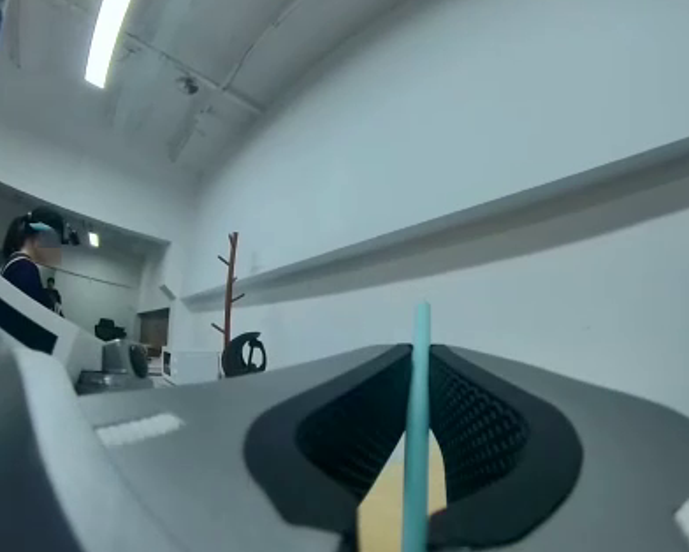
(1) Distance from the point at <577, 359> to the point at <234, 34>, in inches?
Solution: 120.5
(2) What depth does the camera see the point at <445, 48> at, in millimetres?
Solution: 855
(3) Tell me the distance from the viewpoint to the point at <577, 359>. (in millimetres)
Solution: 570
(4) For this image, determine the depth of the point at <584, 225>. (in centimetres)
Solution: 56.8
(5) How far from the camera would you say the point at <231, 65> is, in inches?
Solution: 81.0
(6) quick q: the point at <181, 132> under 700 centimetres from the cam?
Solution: yes
